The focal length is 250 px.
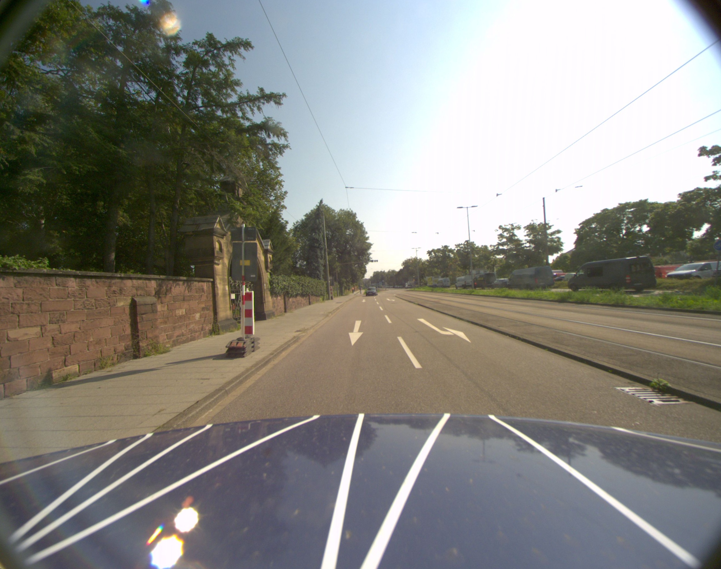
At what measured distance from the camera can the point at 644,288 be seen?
58.8 feet

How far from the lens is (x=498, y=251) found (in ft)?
115

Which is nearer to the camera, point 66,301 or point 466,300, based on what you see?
point 66,301

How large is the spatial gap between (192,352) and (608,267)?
2704 cm

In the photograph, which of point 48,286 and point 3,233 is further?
point 3,233

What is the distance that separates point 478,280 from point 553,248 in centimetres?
1323

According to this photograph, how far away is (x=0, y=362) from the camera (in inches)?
145

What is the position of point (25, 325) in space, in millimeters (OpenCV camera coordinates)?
(-5300, 601, 3991)

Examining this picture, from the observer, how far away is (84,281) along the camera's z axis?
4.82 metres

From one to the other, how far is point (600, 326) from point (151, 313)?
43.2 feet

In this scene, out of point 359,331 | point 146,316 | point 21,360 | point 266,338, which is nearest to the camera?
point 21,360

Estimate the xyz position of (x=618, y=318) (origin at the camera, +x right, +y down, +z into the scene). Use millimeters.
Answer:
(9606, 1181, 9489)

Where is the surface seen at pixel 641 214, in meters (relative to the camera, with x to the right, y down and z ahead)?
(47.78, -12.49, 43.24)

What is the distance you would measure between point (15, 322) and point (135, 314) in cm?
189

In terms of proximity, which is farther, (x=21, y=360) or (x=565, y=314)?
(x=565, y=314)

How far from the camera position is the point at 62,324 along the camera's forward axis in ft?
14.7

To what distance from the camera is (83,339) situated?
4.79m

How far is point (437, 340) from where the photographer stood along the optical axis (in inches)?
313

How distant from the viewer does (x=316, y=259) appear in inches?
1437

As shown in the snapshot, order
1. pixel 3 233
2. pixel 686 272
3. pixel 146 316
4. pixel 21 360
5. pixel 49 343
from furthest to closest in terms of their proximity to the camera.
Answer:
pixel 686 272 > pixel 3 233 > pixel 146 316 > pixel 49 343 > pixel 21 360

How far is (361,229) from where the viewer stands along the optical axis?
1972 inches

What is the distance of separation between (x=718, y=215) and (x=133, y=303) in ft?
91.8

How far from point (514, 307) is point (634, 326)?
729 cm
